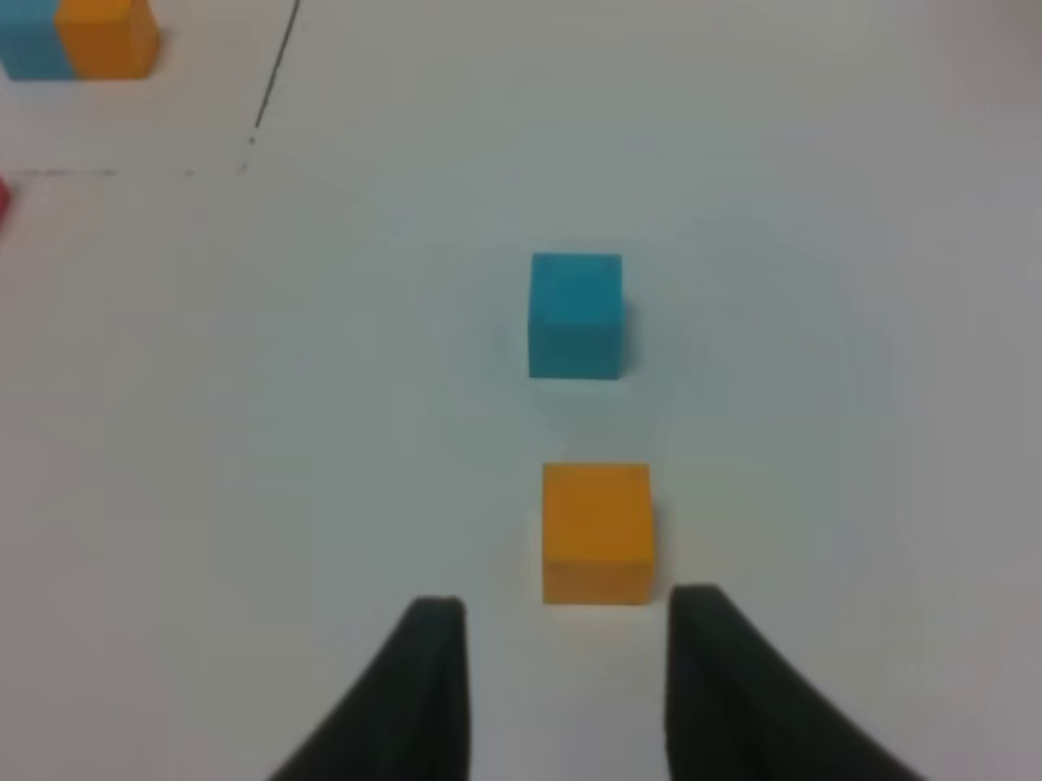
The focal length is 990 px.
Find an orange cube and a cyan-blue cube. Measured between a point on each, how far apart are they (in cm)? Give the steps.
Orange cube: pixel (596, 531), depth ≈ 35.1 cm
Cyan-blue cube: pixel (577, 316), depth ≈ 40.8 cm
Offset in the image plane ≈ 8.1 cm
Depth offset = 40.8 − 35.1 = 5.7 cm
Distance = √(offset in the image plane² + depth offset²) = √(8.1² + 5.7²) = 9.9 cm
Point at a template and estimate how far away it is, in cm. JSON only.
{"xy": [80, 36], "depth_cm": 54.7}
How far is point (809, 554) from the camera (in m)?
0.39
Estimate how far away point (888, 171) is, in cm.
53.4
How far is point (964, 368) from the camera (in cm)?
45.0
